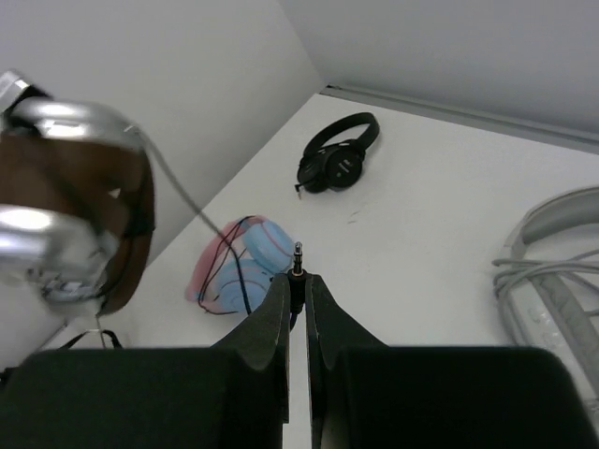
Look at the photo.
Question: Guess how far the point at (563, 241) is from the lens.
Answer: About 390 millimeters from the camera.

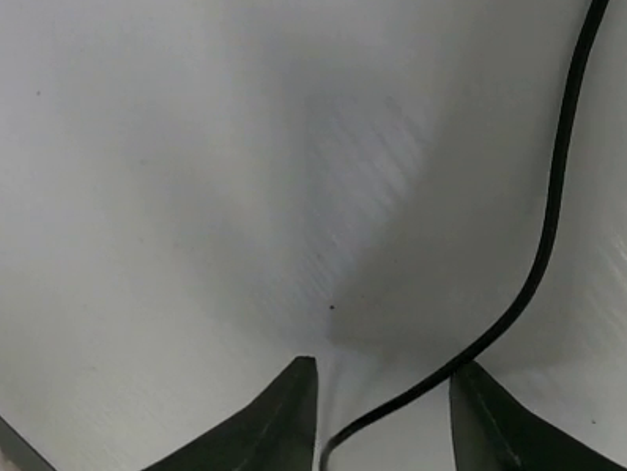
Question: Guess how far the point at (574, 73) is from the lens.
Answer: About 108 millimeters from the camera.

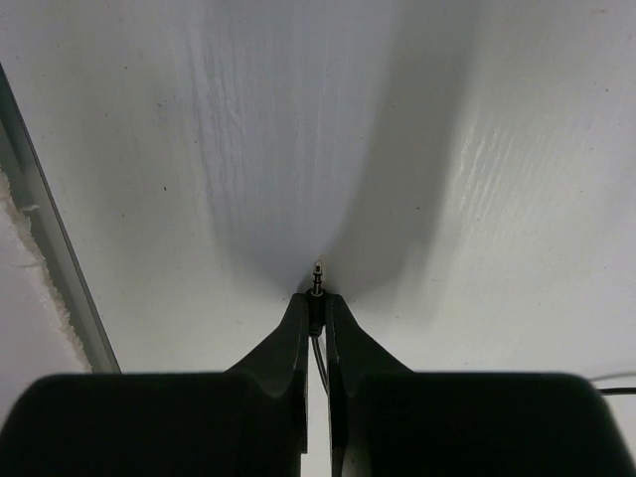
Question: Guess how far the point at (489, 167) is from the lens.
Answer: About 114 millimeters from the camera.

